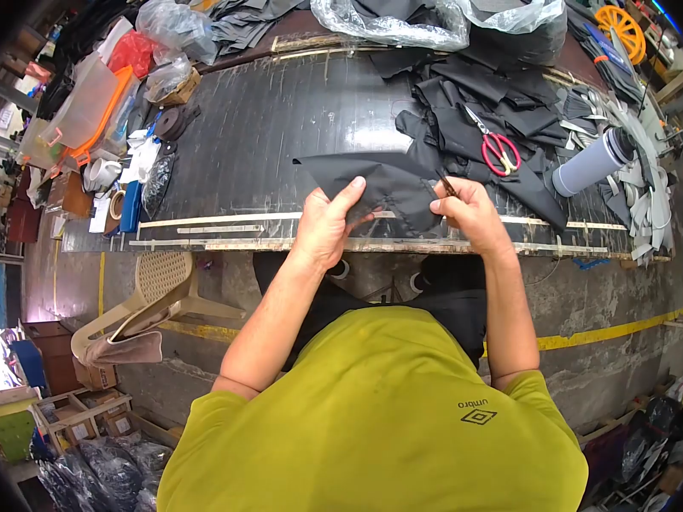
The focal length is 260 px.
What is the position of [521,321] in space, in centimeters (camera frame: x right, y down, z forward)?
(26.8, 9.6, 31.5)

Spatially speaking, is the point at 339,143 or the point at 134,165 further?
the point at 134,165

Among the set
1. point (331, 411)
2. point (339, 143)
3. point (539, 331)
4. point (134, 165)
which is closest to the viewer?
point (331, 411)

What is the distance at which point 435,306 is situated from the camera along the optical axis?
0.560m

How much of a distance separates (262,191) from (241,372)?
375mm

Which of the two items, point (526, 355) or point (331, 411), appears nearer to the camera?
point (331, 411)

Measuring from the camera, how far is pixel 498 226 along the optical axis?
0.294 metres

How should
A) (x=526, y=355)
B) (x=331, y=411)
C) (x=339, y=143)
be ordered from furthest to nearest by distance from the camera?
(x=339, y=143) > (x=526, y=355) > (x=331, y=411)

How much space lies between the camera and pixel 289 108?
1.900 feet

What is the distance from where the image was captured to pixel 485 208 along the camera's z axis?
29.1cm

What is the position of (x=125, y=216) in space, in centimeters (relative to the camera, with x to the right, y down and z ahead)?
(-63.4, -12.1, 56.8)

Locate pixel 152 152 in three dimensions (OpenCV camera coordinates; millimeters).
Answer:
(-594, -330, 618)

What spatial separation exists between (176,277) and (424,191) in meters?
1.001

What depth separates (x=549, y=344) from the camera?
104.4 centimetres

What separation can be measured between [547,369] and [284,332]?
59.47 inches

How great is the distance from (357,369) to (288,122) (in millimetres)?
559

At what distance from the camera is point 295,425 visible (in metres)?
0.210

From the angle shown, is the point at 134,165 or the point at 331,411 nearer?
the point at 331,411

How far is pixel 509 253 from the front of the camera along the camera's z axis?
294 mm

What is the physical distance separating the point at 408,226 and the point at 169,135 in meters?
0.714

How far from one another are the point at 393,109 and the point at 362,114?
0.077 metres

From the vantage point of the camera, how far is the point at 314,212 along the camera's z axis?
324 millimetres

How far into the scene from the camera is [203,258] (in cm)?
143.7
